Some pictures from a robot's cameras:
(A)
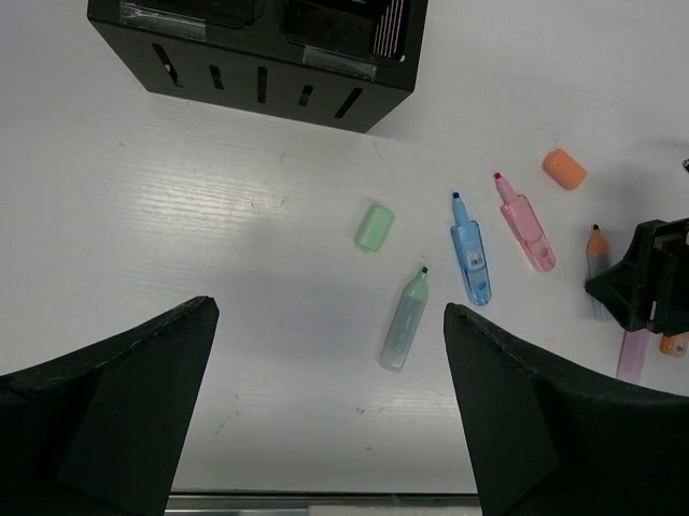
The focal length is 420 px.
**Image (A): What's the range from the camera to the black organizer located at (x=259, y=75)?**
27.4 cm.

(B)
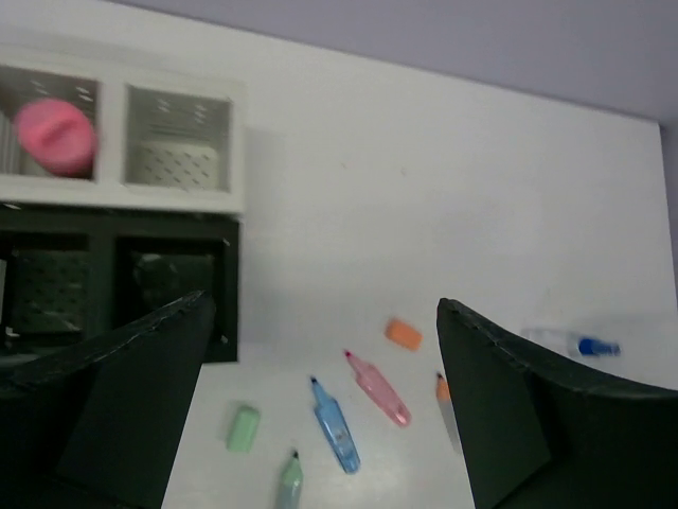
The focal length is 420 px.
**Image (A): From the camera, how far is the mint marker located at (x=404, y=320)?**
40.4 cm.

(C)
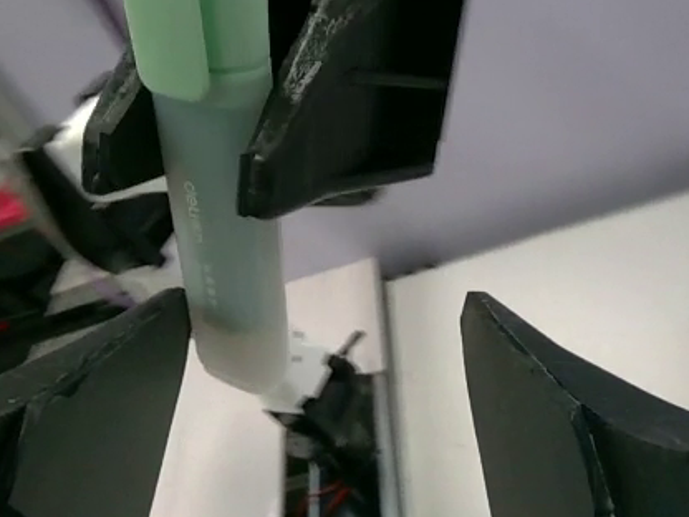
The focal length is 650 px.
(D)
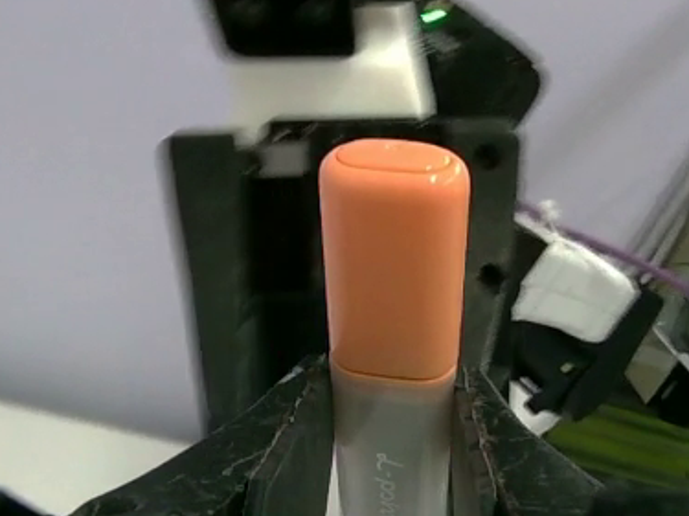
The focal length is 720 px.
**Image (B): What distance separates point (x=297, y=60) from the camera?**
49.3 cm.

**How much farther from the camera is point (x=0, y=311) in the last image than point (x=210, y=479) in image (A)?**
39.9 cm.

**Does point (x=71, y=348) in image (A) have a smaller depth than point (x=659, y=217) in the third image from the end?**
Yep.

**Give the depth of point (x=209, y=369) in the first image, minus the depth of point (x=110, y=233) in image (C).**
-9.0 cm.

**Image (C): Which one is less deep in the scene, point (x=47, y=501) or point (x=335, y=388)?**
Point (x=47, y=501).

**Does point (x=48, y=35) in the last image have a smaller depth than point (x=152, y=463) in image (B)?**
Nope.

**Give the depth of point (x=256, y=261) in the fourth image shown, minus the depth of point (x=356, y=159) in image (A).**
-18.7 cm.

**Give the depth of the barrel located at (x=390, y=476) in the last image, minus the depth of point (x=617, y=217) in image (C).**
-65.8 cm.

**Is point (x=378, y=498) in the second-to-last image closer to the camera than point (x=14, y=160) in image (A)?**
Nope.

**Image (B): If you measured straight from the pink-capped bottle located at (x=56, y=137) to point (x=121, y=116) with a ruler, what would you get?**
4.8 cm.

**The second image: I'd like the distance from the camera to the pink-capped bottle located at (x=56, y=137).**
26.3 cm.

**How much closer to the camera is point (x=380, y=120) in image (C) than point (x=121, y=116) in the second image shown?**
13.6 cm.

